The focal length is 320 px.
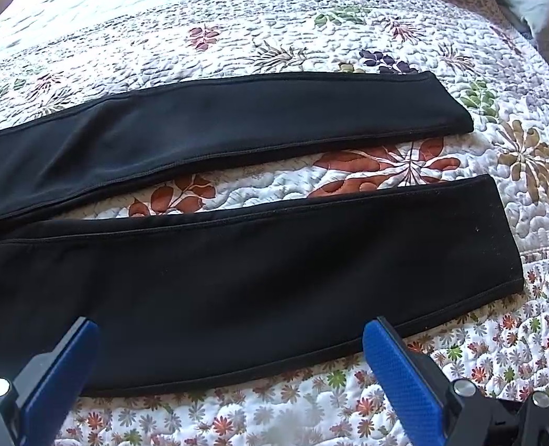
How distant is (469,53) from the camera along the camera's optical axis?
1.304ft

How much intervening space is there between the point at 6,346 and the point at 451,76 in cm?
59.5

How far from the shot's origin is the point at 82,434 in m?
0.170

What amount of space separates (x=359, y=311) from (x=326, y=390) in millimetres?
60

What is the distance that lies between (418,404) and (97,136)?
1.184 feet

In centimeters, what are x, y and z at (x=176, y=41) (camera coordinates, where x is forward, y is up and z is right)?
(42.8, 28.7, -14.5)

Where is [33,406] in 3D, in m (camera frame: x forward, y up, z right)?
(0.054, -0.047, -0.059)

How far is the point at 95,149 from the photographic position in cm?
29.8

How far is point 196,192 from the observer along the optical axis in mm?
272

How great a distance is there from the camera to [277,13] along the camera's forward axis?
0.461 m

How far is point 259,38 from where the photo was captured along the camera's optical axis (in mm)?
410

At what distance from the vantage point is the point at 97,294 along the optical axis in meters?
0.223

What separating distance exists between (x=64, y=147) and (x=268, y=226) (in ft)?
0.810

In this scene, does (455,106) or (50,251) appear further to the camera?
(455,106)

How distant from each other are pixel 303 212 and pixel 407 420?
18.8 cm

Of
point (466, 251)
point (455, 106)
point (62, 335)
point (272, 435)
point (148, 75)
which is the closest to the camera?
point (272, 435)

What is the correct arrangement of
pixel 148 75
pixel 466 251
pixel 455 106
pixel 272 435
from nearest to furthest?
pixel 272 435 < pixel 466 251 < pixel 455 106 < pixel 148 75

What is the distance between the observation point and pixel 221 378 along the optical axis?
198 millimetres

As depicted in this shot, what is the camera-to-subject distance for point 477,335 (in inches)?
8.23

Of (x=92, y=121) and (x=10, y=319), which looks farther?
(x=92, y=121)

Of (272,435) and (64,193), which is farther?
(64,193)

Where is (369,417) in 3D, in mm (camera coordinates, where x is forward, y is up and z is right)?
(186, -132, 70)

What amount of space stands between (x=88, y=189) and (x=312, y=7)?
473mm
